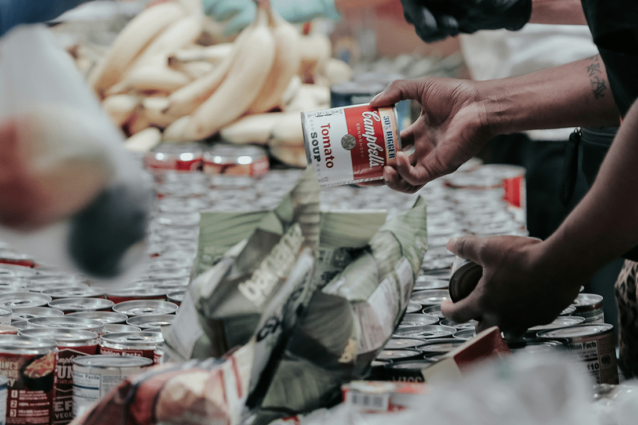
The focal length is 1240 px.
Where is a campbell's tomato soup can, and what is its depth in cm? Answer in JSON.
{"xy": [350, 142], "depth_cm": 120.3}
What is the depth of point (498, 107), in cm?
128.7
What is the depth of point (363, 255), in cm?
104.1
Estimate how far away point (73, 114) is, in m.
0.866
